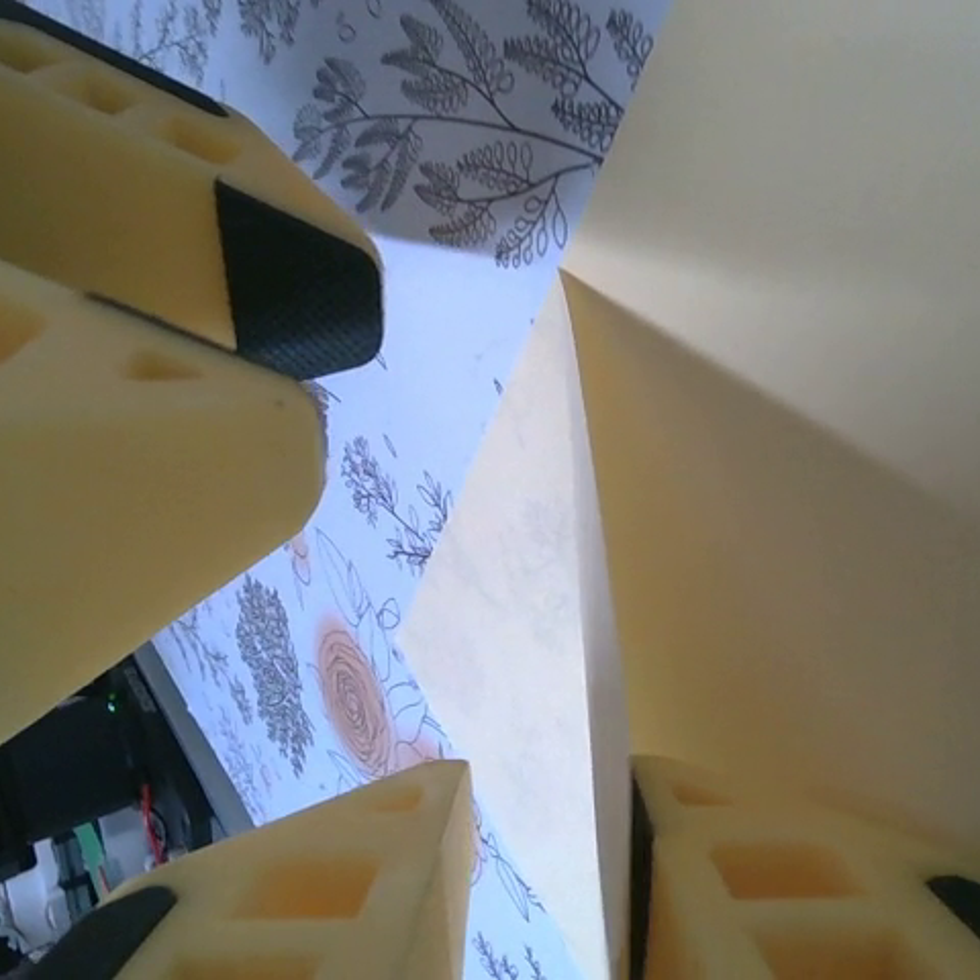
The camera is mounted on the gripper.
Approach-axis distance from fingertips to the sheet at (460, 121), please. 6.0 cm
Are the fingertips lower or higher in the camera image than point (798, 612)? Lower
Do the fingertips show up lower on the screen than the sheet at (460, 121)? Yes
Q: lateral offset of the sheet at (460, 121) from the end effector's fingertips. Left by 1.2 cm
